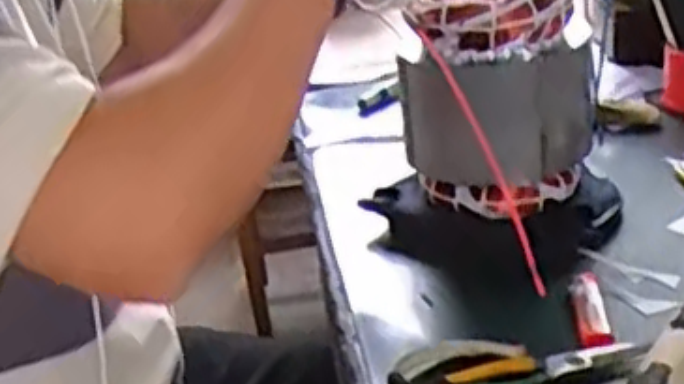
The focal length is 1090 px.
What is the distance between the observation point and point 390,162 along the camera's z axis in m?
1.19

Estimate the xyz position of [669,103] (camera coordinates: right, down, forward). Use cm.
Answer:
(33.4, -9.0, 111.4)

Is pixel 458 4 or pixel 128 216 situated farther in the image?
pixel 458 4

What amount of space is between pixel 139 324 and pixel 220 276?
53.50 inches

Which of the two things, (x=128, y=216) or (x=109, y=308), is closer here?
(x=128, y=216)

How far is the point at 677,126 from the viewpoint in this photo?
44.01 inches

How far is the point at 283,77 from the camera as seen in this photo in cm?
64.3

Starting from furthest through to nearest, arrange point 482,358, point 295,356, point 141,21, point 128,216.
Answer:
point 295,356, point 141,21, point 482,358, point 128,216

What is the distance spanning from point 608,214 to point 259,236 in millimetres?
1362

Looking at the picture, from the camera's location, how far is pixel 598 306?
0.80 metres

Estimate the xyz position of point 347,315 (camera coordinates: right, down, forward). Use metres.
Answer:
(0.004, 0.095, 0.831)

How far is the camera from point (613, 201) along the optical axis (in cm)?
90.2

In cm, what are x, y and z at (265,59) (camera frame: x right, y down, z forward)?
(-4.4, -7.6, 62.3)

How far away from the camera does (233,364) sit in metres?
1.13

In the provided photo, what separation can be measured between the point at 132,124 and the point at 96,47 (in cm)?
42.3

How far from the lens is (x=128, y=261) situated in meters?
0.63

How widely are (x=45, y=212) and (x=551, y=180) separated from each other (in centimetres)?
46.5

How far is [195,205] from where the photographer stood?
0.63m

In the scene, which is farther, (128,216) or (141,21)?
(141,21)

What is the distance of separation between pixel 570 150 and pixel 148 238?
1.328ft

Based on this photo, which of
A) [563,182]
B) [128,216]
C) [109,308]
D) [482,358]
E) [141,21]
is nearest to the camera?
[128,216]

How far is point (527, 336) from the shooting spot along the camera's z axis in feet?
2.86

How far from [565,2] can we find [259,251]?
145.4cm
